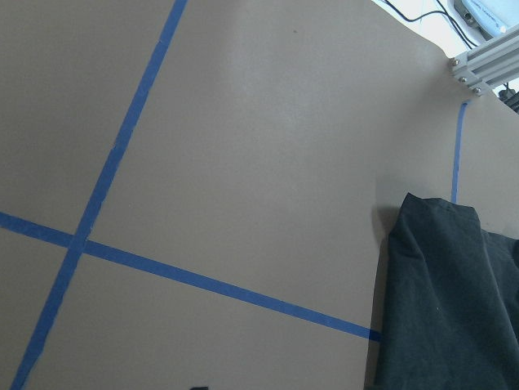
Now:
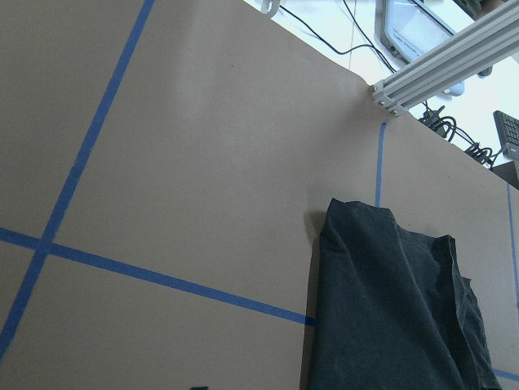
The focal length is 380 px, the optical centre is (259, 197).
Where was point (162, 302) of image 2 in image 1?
[211, 311]
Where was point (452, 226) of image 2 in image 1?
out of view
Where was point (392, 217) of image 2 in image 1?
[476, 218]
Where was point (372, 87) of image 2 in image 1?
[453, 61]
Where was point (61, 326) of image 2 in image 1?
[96, 338]
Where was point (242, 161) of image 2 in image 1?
[304, 146]
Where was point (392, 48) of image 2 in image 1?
[468, 16]
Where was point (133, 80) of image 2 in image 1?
[182, 47]
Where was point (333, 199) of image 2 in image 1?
[408, 194]
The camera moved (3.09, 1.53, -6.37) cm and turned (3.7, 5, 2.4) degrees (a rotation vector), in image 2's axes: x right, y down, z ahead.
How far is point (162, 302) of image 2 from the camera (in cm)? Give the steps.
Same point in image 1: (211, 311)
Lens distortion: small
Corrected for the turn = (211, 311) rotated by (-3.7, -5, -2.4) degrees = (181, 343)
Parallax in y = 343 - 302 = 41 px
Pixels from centre = 343 - 197 = 146 px
Depth = (focal length * move down - pixels from centre * move ahead) / parallax = (380 * 1.53 - 146 * (-6.37)) / 41 = (581.4 - (-930.02)) / 41 = 1511.42 / 41 = 36.9 cm
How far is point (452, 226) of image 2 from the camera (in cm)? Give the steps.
Same point in image 1: out of view, so can't triangulate
Depth by eye: about 67.0 cm
